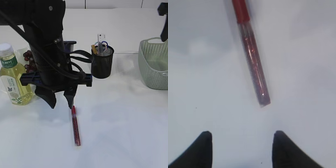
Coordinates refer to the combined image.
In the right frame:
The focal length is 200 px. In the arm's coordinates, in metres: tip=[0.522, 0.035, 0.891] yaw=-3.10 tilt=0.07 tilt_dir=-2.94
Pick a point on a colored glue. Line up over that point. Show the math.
Colored glue: pixel (251, 57)
Spot straight below the gripper: (234, 81)
Error right in the image ≈ 0.018 m
Error up in the image ≈ 0.030 m
Image right, in the arm's axes = (cos(yaw), sin(yaw)) = (cos(-3.10), sin(-3.10)) = (-0.999, -0.042)
Image up, in the arm's axes = (-sin(yaw), cos(yaw)) = (0.042, -0.999)
Move = error right × image right + error up × image up = 0.018 × (-0.999, -0.042) + 0.030 × (0.042, -0.999) = (-0.017, -0.031) m
New position = tip + move = (0.522, 0.035) + (-0.017, -0.031) = (0.505, 0.004) m
Distance to move = √((-0.017)² + (-0.031)²) = 0.035 m
Lined up before the move (within 0.02 m)? 0.035 ≥ 0.02, so no
